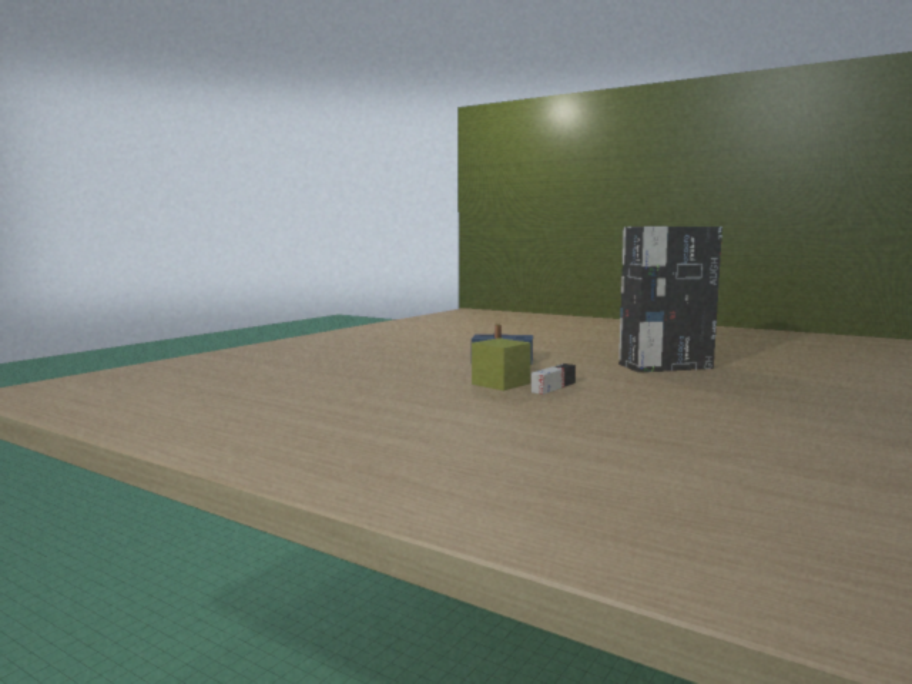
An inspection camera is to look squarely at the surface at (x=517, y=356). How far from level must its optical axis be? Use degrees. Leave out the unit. 0
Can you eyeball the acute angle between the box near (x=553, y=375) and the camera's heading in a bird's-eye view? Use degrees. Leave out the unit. 39
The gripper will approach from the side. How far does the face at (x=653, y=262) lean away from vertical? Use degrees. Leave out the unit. 0
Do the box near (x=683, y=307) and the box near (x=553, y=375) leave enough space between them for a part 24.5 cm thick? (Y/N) N
